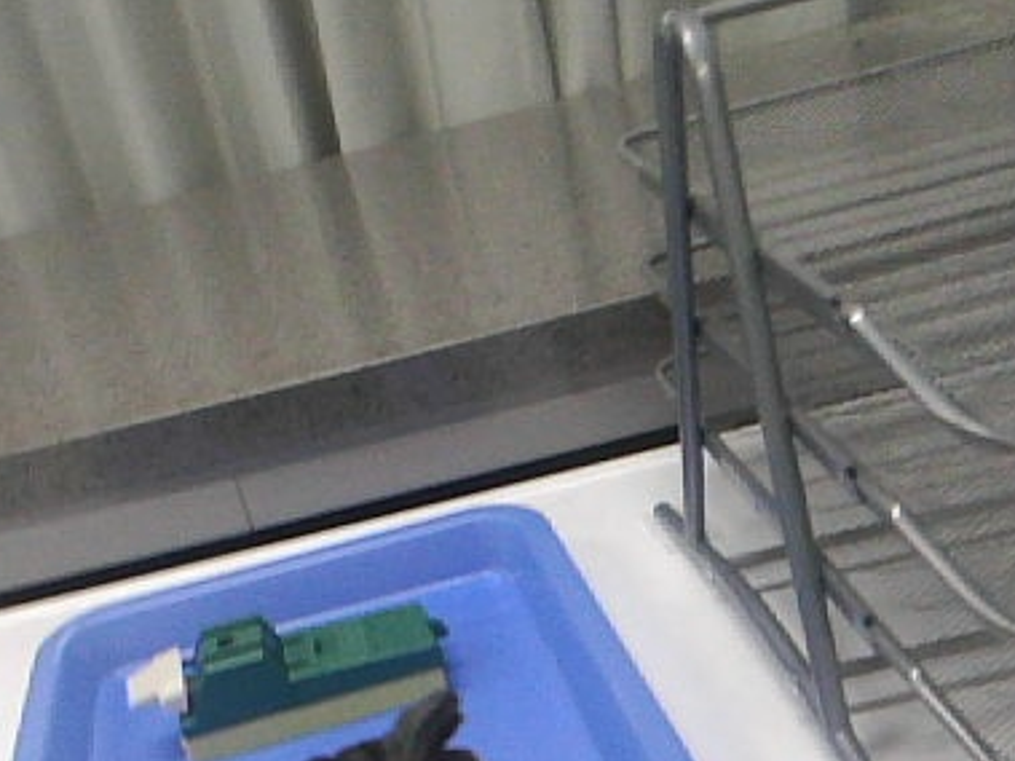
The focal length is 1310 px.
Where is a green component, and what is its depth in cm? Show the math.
Pixel: (263, 687)
Edge pixels: (188, 699), (442, 635)
Apparent span = √((442 - 188)² + (699 - 635)²) = 262 px
Real span ≈ 11.2 cm
Depth = focal length · real span / apparent span = 1310 · 11.2 / 262 = 56.0 cm
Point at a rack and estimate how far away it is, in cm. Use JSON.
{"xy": [978, 298], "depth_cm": 47.1}
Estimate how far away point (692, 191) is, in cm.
51.1
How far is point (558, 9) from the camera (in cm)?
111.5
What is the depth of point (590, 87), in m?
1.146
